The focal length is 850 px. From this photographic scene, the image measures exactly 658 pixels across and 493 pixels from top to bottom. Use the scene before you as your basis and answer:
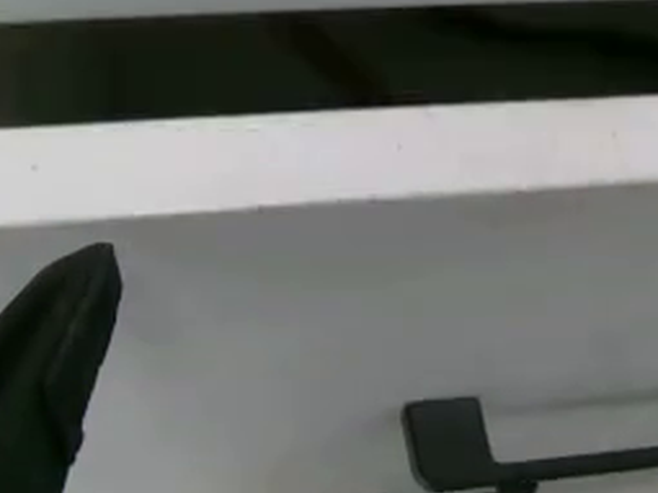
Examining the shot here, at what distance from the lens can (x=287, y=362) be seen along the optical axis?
172 mm

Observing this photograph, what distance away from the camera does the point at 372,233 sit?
0.132 m

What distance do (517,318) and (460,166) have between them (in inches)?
1.91

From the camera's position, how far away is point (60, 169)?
12.5cm

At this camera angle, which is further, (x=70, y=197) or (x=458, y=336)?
(x=458, y=336)

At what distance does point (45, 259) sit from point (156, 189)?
0.81 inches

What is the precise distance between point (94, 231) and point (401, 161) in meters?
0.046

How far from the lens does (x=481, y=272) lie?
0.147m

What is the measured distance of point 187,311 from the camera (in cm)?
14.9

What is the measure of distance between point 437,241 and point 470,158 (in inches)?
0.58

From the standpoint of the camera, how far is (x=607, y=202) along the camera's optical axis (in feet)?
0.423

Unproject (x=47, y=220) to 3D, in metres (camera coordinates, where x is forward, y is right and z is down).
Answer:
(0.122, -0.039, -0.003)

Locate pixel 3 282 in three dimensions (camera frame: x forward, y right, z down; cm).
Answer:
(13.4, -5.0, 0.6)

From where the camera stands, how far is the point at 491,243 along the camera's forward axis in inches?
5.42

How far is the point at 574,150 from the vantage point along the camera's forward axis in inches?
5.08
